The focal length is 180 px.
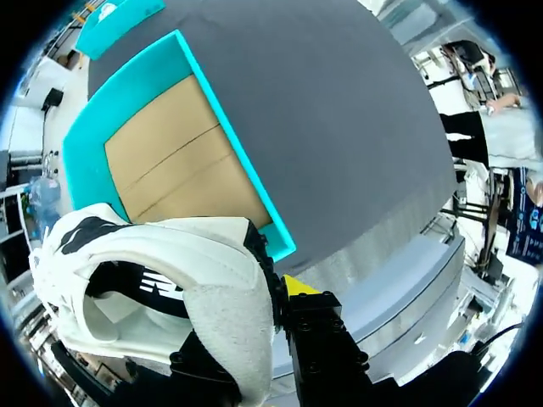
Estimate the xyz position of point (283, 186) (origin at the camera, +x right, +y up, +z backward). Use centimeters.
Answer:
(2.6, 4.0, -33.0)

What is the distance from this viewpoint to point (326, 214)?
0.347 m

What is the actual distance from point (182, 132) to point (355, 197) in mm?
370

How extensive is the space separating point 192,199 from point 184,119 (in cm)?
15.8

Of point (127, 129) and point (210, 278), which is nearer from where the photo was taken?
point (210, 278)

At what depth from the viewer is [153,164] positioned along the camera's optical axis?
296mm

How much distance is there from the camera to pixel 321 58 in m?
0.289

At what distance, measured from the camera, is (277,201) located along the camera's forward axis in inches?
13.13

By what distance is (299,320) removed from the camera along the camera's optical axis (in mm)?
72

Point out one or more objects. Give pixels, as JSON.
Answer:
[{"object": "shoe", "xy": [170, 280]}]

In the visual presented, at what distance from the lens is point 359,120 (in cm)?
32.1

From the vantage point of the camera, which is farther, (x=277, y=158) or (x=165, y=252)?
(x=277, y=158)

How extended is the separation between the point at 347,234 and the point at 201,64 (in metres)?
0.490

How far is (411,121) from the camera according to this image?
33.2 centimetres

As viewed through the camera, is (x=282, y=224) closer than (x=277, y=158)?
Yes

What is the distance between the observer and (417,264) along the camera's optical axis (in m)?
0.431

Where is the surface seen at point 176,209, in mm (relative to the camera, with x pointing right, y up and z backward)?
(-182, -4, -315)

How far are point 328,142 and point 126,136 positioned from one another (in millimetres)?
435
